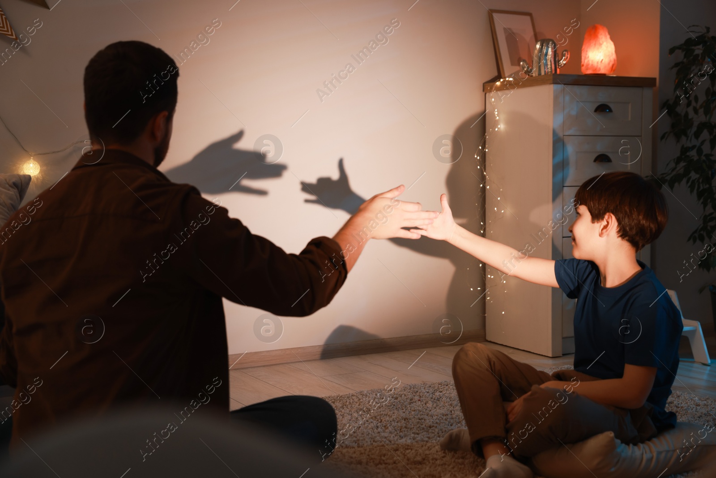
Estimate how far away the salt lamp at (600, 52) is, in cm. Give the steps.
Edge pixels: (598, 24), (598, 74)
Actual span ≈ 26.3 cm
Span in the image = 74 - 24 = 50 px
Focal length ≈ 600 px
Depth = focal length × actual span / span in the image = 600 × 26.3 / 50 = 315.6 cm
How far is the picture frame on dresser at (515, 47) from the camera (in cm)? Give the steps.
Edge pixels: (493, 9), (505, 77)
Actual span ≈ 37.7 cm
Span in the image = √((505 - 493)² + (77 - 9)²) = 69 px
Depth = focal length × actual span / span in the image = 600 × 37.7 / 69 = 327.8 cm
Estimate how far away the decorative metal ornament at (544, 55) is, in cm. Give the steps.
Edge pixels: (555, 42), (525, 74)
Actual span ≈ 22.4 cm
Span in the image = √((555 - 525)² + (74 - 42)²) = 44 px
Depth = focal length × actual span / span in the image = 600 × 22.4 / 44 = 305.5 cm
